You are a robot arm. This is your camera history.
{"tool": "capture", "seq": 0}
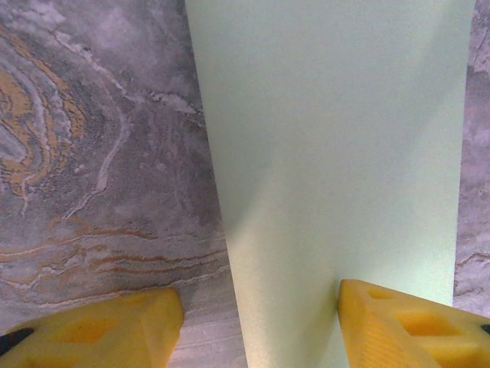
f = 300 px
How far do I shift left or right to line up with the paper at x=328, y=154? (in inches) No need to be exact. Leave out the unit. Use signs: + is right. 1
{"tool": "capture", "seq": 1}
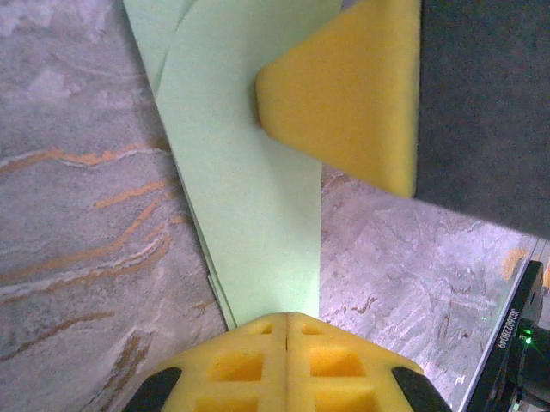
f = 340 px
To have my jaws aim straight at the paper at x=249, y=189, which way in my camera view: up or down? up
